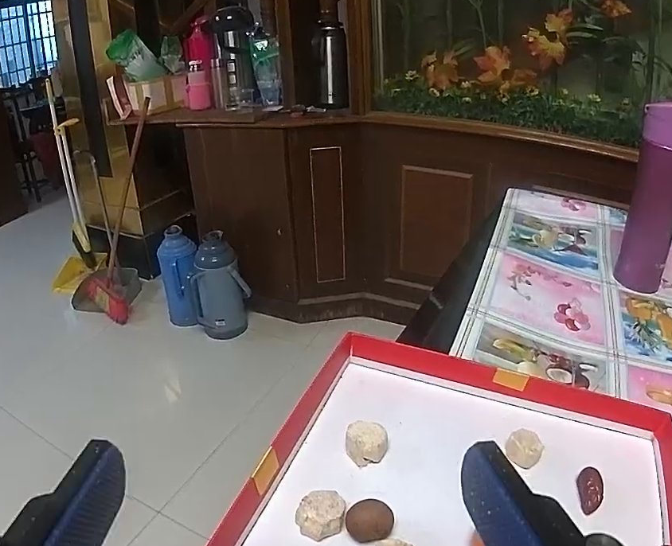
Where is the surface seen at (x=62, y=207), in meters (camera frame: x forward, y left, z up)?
(3.127, 1.949, 0.508)

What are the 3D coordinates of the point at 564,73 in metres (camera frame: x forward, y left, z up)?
(1.251, -0.676, 0.592)

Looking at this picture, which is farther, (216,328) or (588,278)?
(216,328)

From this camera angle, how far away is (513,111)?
1.344 metres

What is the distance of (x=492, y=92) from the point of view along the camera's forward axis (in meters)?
1.344

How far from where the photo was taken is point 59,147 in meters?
1.904

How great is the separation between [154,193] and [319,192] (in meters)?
0.857

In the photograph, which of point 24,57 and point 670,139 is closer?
point 670,139

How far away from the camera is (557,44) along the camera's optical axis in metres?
1.180

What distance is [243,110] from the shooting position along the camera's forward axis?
1.615 metres

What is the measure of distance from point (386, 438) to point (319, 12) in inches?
63.98

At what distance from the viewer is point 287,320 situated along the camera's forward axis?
180.6 centimetres

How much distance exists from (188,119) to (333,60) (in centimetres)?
52.7

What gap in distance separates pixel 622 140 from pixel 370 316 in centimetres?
107.3

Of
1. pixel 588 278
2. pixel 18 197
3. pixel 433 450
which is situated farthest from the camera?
pixel 18 197

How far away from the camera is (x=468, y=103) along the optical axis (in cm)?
138.5

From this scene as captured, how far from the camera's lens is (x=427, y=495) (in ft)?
0.877

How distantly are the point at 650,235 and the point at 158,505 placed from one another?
1.196 meters

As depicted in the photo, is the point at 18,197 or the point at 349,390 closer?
the point at 349,390

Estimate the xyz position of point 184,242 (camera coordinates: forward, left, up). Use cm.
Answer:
(167.7, 53.2, 11.3)

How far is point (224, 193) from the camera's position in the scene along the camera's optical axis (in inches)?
65.61

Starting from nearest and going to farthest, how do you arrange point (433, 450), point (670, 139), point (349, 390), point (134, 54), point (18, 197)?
point (433, 450) → point (349, 390) → point (670, 139) → point (134, 54) → point (18, 197)

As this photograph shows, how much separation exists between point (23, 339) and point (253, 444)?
1158 millimetres
